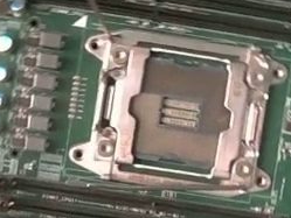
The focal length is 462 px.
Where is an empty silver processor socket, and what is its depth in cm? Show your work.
Pixel: (178, 106)
Endpoints: (96, 102), (262, 125)
Span in pixels = sqrt((262 - 96)^2 + (125 - 102)^2) = 168 px
Real span ≈ 8.4 cm
Depth = focal length * real span / span in pixels = 462 * 8.4 / 168 = 23.1 cm
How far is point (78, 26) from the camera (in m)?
0.23
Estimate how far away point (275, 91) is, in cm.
23.4
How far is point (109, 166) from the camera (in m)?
0.23
